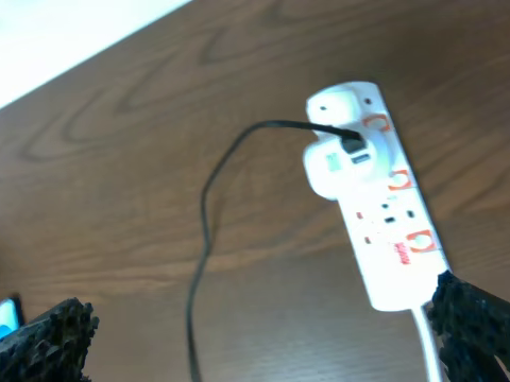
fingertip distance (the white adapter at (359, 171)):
21.4 cm.
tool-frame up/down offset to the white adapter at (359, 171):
Down: 3.2 cm.
